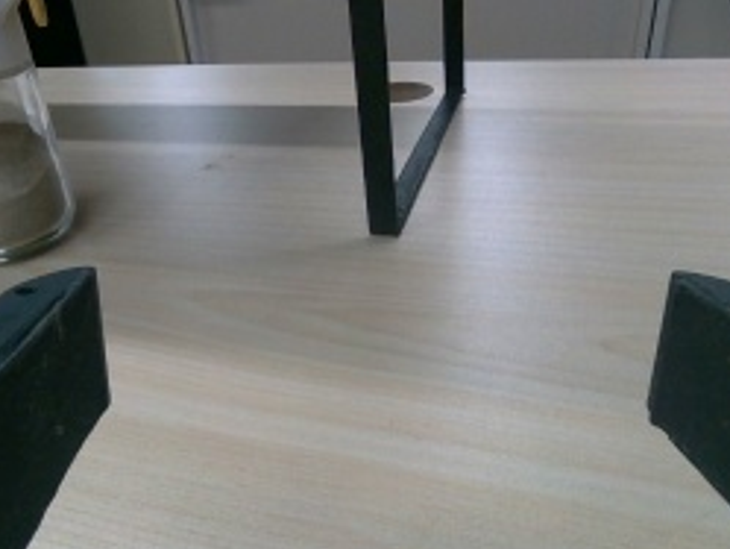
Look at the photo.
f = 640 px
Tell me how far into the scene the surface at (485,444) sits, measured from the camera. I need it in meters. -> About 0.217 m.
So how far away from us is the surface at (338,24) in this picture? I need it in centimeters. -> The surface at (338,24) sits about 158.7 cm away.
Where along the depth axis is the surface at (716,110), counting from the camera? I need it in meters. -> Its depth is about 0.476 m.
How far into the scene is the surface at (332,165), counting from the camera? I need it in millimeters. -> Roughly 422 mm from the viewpoint.
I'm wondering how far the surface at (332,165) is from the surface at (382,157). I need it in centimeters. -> roughly 11.0 cm
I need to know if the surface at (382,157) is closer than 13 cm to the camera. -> Nope
